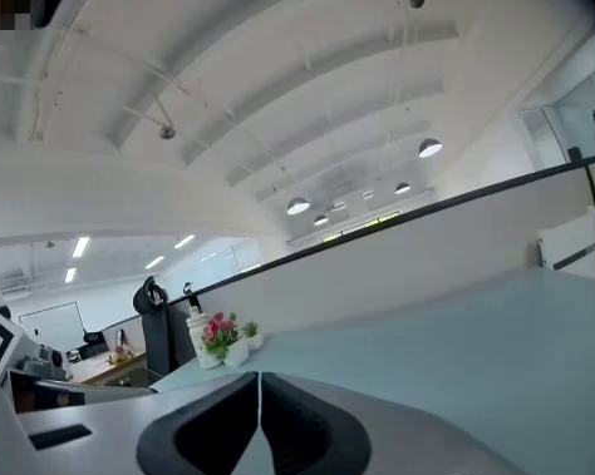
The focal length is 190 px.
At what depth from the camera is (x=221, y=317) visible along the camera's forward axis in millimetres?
459

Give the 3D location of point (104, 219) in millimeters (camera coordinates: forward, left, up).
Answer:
(1643, 2310, 347)

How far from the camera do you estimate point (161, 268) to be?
513.4 centimetres

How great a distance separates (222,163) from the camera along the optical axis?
3877 mm

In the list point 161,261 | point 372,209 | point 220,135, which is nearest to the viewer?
point 220,135

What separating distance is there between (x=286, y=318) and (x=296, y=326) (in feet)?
0.148

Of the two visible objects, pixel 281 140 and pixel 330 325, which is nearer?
pixel 330 325

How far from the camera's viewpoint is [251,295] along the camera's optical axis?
2.233 ft

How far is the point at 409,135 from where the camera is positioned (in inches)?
186.35

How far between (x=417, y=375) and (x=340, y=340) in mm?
230

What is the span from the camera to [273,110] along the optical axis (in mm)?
3190

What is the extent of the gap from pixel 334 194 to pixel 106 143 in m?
5.965

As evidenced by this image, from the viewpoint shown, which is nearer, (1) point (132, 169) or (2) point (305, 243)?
(1) point (132, 169)

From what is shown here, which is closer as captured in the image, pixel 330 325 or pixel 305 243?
pixel 330 325

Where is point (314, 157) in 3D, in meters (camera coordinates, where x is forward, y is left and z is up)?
(4.917, -0.465, 2.072)

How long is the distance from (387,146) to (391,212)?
212.6 centimetres

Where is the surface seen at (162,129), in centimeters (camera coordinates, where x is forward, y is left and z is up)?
(168.8, 139.5, 126.5)

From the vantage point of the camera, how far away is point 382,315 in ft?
1.680

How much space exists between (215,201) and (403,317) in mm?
4070

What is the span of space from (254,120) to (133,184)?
90.42 inches

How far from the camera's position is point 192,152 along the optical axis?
316.9 cm

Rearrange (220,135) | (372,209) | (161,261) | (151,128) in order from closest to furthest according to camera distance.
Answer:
(151,128), (220,135), (161,261), (372,209)

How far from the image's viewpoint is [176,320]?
77.5 centimetres
